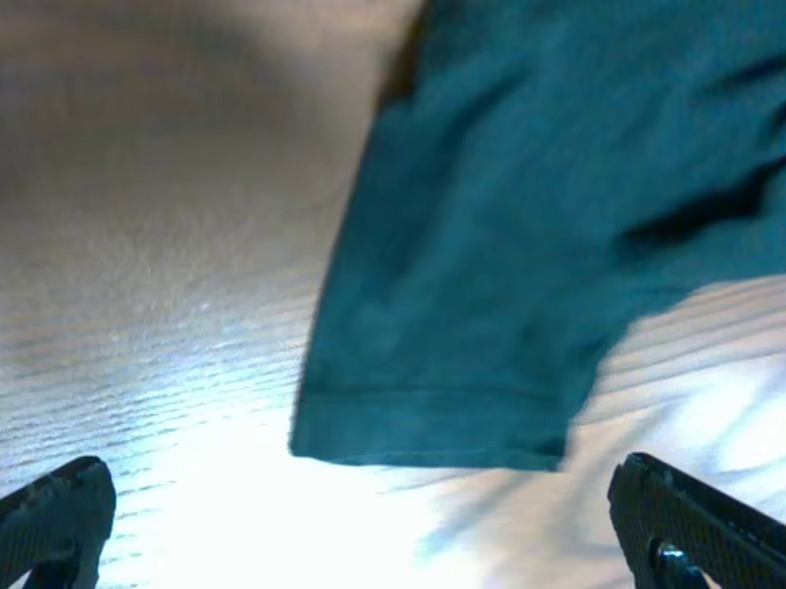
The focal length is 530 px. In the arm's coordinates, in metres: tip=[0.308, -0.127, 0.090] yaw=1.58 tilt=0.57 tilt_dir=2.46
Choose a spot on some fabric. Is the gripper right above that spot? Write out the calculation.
Fabric: at (624, 156)
Where the gripper would land: (252, 380)
Offset right in the image ≈ 0.172 m
Offset up in the image ≈ 0.095 m
Image right, in the arm's axes = (cos(yaw), sin(yaw)) = (cos(1.58), sin(1.58)) = (-0.009, 1.000)
Image up, in the arm's axes = (-sin(yaw), cos(yaw)) = (-1.000, -0.009)
Move = offset right × image right + offset up × image up = 0.172 × (-0.009, 1.000) + 0.095 × (-1.000, -0.009) = (-0.097, 0.171) m
Goal = tip + move = (0.308, -0.127) + (-0.097, 0.171) = (0.211, 0.044) m
Distance to move = √((-0.097)² + 0.171²) = 0.197 m
Lined up (within 0.02 m)? 0.197 ≥ 0.02, so no
